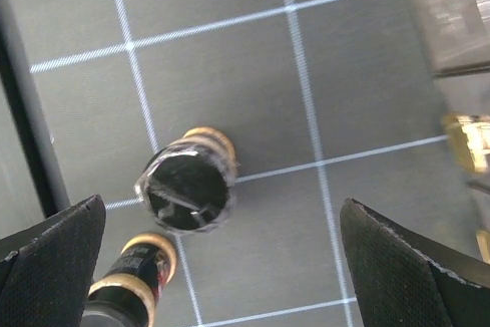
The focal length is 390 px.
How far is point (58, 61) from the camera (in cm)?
26.5
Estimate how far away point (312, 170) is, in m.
0.270
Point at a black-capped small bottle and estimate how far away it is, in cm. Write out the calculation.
Position in the image: (184, 184)
Endpoints: (167, 147), (222, 220)
Apparent span = √((222 − 167)² + (220 − 147)²) = 91 px
True span ≈ 4.0 cm
Distance = focal length × true span ÷ apparent span = 390 × 4.0 ÷ 91 = 17.1 cm
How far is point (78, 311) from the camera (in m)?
0.126
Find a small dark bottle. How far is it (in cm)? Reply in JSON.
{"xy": [118, 317], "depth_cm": 18.1}
